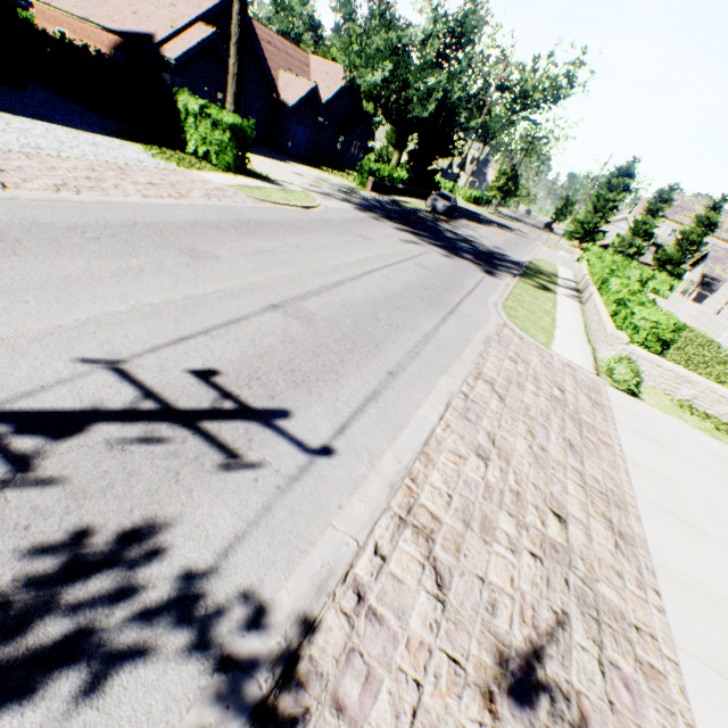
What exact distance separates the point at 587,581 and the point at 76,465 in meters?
5.42

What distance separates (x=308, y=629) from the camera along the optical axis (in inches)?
112

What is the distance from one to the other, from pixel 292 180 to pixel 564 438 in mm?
19546

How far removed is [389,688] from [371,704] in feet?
0.58

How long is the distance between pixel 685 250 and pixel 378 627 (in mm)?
63196

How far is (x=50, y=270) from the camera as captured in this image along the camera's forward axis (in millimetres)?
5648

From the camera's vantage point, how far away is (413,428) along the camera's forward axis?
5.39 metres

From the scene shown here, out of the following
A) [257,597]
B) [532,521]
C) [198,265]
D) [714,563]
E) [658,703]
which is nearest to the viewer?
[257,597]

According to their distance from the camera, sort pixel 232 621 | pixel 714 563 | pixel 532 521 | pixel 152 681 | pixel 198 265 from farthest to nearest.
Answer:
pixel 198 265 > pixel 714 563 > pixel 532 521 > pixel 232 621 > pixel 152 681

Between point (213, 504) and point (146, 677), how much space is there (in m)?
1.29

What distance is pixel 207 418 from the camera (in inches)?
168

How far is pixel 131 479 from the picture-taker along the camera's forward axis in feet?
11.0

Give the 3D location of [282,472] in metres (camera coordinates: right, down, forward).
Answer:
(-0.89, 1.18, 3.97)

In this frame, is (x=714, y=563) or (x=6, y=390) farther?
(x=714, y=563)

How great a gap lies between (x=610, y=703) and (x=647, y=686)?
0.58 m

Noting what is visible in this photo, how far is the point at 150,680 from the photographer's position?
7.65 feet

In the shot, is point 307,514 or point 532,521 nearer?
point 307,514

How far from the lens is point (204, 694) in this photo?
2.36 metres

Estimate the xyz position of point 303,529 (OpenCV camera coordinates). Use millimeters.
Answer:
(-585, 1591, 3500)

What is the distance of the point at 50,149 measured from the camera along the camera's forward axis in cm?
1059

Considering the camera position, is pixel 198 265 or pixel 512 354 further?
pixel 512 354

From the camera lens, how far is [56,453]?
3.34m

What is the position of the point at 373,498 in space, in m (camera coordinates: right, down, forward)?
(0.11, 1.51, 4.08)
